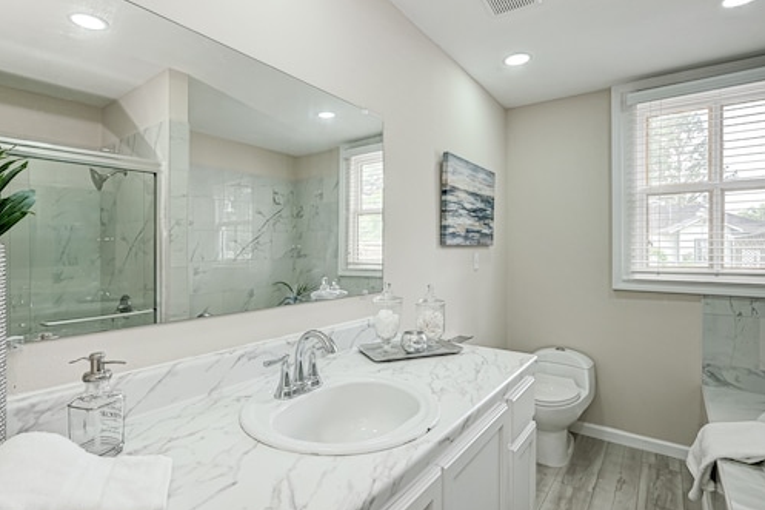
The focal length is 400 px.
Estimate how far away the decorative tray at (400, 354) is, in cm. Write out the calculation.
Edges: (359, 352), (463, 348)
Actual span ≈ 38.6 cm
Span in the image = √((463 - 359)² + (352 - 348)²) = 104 px
Depth = focal length × actual span / span in the image = 400 × 38.6 / 104 = 148.5 cm
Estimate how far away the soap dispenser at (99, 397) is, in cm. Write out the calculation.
Edges: (98, 351), (98, 455)
Actual span ≈ 19.6 cm
Span in the image = 455 - 351 = 104 px
Depth = focal length × actual span / span in the image = 400 × 19.6 / 104 = 75.4 cm
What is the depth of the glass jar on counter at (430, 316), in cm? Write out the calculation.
Edges: (431, 284), (429, 340)
Actual span ≈ 23.5 cm
Span in the image = √((431 - 429)² + (340 - 284)²) = 56 px
Depth = focal length × actual span / span in the image = 400 × 23.5 / 56 = 167.9 cm
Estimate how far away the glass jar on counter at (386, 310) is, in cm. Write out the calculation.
Edges: (389, 283), (385, 344)
Actual span ≈ 23.6 cm
Span in the image = √((389 - 385)² + (344 - 283)²) = 61 px
Depth = focal length × actual span / span in the image = 400 × 23.6 / 61 = 154.8 cm
